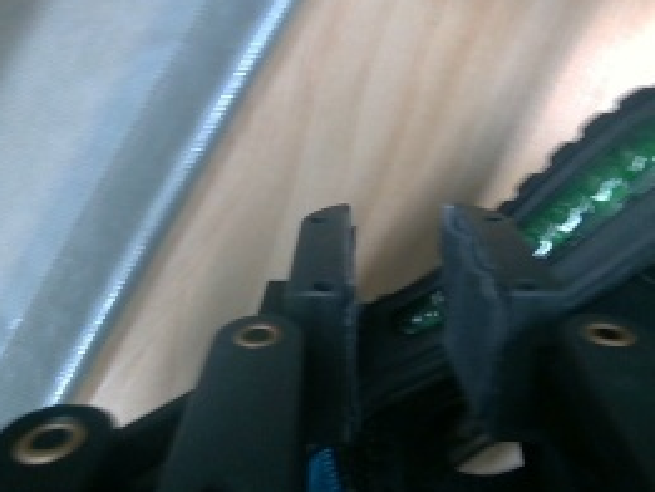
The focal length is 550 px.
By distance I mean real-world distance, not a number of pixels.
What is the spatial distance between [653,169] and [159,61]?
0.512 feet

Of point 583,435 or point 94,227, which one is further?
point 94,227

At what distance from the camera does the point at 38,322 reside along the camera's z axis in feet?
0.618

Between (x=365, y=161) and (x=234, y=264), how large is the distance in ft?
0.180

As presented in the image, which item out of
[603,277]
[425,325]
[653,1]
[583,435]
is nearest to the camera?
[583,435]

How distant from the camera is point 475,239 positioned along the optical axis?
0.322 feet

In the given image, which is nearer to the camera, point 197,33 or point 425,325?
point 425,325

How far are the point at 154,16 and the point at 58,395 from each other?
0.131m

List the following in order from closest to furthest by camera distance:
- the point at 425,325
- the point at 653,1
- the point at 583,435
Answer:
1. the point at 583,435
2. the point at 425,325
3. the point at 653,1

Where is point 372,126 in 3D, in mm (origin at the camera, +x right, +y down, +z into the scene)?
(15, -39, 181)

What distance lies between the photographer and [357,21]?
18.4 cm

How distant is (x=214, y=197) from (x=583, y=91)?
0.126m

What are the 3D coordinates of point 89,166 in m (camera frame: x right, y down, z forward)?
(-0.080, -0.027, 0.190)

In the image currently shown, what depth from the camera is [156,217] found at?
0.185 m

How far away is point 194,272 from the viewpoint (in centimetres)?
18.5

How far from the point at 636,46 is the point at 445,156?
0.072m

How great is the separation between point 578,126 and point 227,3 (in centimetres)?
12.3

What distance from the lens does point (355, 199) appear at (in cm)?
18.0

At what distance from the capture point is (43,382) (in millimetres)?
187

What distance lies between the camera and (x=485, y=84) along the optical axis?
0.178m

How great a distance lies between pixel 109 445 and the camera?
0.065m

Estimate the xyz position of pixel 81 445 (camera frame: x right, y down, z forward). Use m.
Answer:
(-0.028, 0.023, 0.064)
